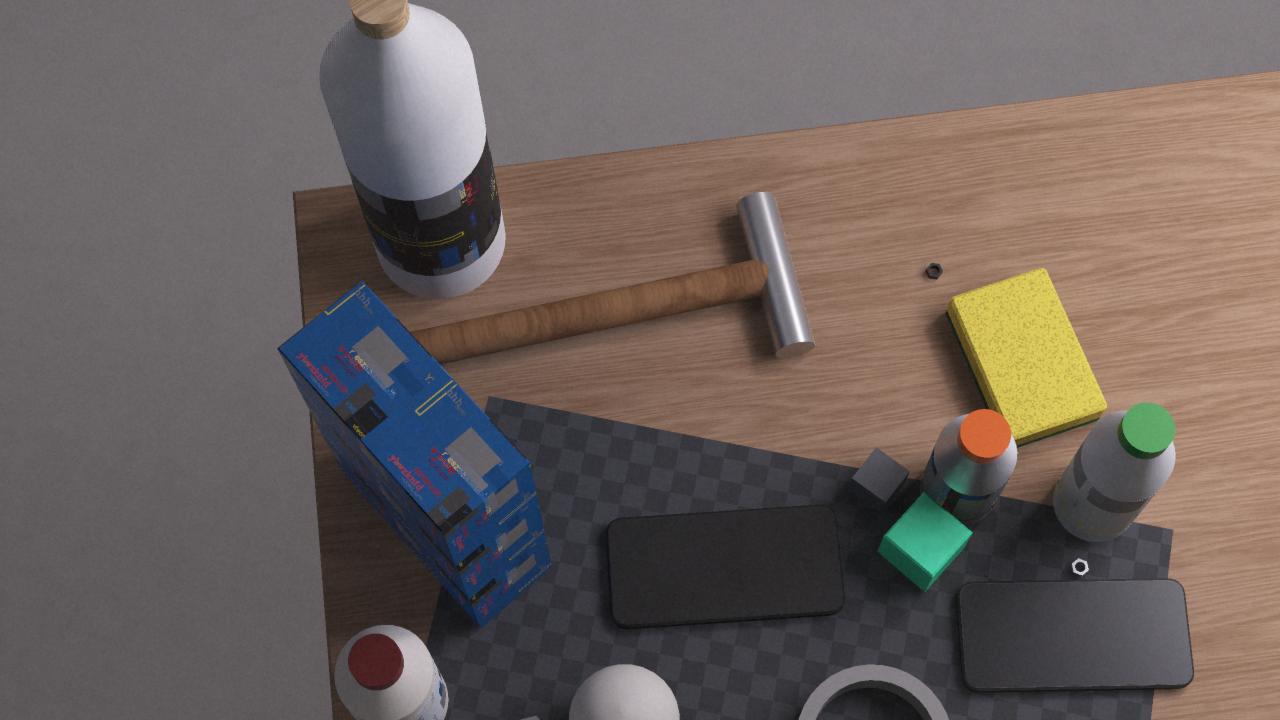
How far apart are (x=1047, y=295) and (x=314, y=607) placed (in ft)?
3.79

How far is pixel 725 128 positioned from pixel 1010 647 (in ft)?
4.18

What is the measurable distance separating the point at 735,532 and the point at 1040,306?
0.819 ft

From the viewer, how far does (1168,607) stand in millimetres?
1224

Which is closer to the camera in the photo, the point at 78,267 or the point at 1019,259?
the point at 1019,259

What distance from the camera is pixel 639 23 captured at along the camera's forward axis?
2.45 metres

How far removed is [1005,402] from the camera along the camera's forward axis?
49.40 inches

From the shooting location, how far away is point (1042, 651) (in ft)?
3.99

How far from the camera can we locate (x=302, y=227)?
1331mm

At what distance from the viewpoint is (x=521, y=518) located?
1108mm

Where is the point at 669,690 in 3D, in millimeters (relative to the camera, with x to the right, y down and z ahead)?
(18, 198, 1172)

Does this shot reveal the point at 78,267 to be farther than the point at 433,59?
Yes

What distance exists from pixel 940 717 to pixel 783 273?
0.999 feet

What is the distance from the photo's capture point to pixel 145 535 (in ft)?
7.30

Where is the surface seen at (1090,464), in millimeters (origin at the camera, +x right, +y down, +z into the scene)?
(266, 62, 1154)

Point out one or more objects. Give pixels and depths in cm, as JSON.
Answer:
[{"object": "cube", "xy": [878, 480], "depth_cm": 123.6}]

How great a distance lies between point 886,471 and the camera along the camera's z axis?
4.062ft

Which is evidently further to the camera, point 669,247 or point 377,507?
point 669,247
